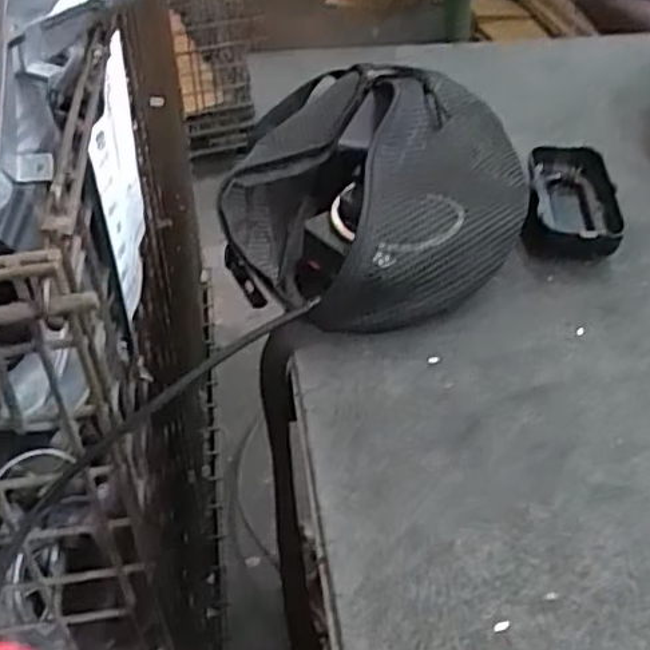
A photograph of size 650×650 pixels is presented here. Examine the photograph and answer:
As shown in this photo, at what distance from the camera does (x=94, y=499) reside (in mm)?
494

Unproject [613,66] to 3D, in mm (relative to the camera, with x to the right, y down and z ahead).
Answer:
(259, -232, 726)

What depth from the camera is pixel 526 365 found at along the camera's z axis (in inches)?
17.71

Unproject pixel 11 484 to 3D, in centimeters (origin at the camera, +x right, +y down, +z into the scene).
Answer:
(-18.1, 9.2, 47.5)

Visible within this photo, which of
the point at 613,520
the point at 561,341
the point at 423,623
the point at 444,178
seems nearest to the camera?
the point at 423,623

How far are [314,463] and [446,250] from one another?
153 mm

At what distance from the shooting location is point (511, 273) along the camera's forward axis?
1.660 ft

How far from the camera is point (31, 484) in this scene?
1.560ft

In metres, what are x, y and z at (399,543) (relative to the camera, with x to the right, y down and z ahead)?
(0.033, 0.097, 0.363)

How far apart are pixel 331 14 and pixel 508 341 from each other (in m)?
1.805

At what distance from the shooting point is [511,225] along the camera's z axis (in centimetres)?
48.2

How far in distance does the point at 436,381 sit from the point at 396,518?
0.092m

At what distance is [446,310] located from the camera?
0.471 meters

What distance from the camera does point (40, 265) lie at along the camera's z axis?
0.364m

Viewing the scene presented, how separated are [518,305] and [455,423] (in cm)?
10.4

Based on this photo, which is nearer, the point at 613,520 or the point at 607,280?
the point at 613,520

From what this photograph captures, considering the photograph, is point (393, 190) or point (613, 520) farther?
point (393, 190)

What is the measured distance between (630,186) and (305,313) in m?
0.272

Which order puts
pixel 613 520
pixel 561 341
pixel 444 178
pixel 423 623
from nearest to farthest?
pixel 423 623 < pixel 613 520 < pixel 561 341 < pixel 444 178

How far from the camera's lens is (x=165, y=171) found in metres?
1.088

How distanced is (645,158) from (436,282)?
0.240m

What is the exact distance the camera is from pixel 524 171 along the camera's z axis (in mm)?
564

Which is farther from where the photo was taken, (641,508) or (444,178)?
(444,178)
